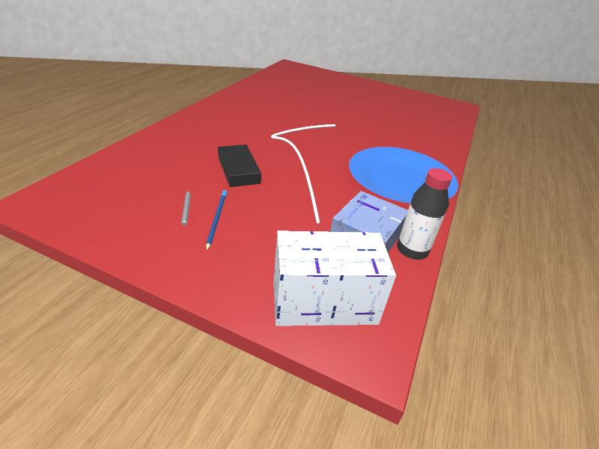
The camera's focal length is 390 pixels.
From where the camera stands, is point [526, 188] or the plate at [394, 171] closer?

The plate at [394, 171].

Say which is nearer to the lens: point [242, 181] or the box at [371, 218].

The box at [371, 218].

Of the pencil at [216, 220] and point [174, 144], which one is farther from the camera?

Point [174, 144].

